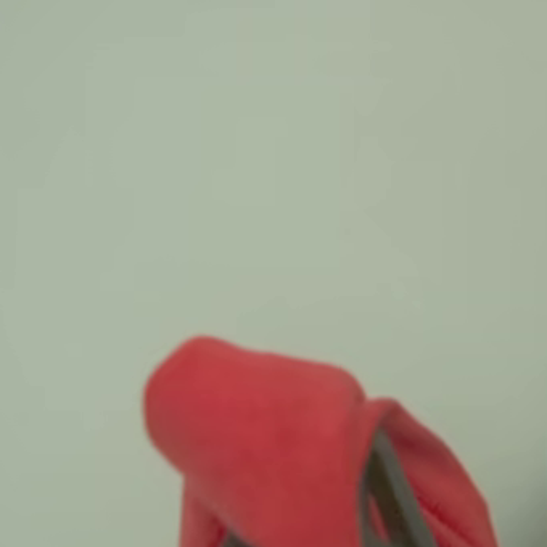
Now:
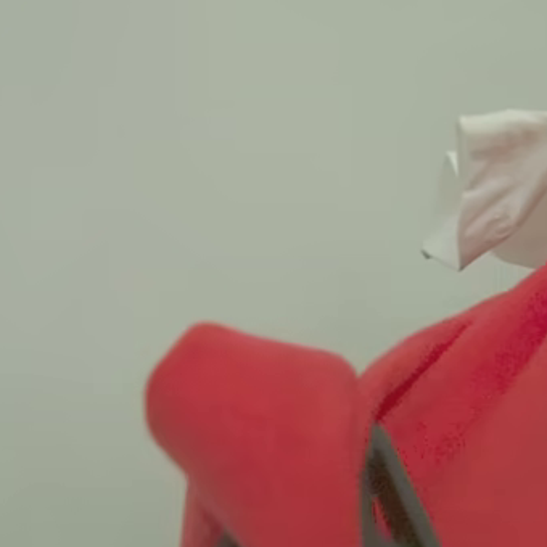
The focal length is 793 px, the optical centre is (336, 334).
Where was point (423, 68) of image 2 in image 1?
[452, 187]
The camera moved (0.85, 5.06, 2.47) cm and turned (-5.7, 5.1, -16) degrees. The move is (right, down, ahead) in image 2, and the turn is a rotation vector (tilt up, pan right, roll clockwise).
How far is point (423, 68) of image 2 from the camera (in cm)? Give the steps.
Match in image 1: (452, 187)
Lens distortion: small
Corrected for the turn = (452, 187) rotated by (5.7, -5.1, 16) degrees = (430, 135)
Parallax in y = 135 - 68 = 67 px
Pixels from centre = 135 - 334 = -199 px
Depth = (focal length * move down - pixels from centre * move ahead) / parallax = (793 * 5.06 - (-199) * 2.47) / 67 = (4012.58 - (-491.53)) / 67 = 4504.11 / 67 = 67.2 cm
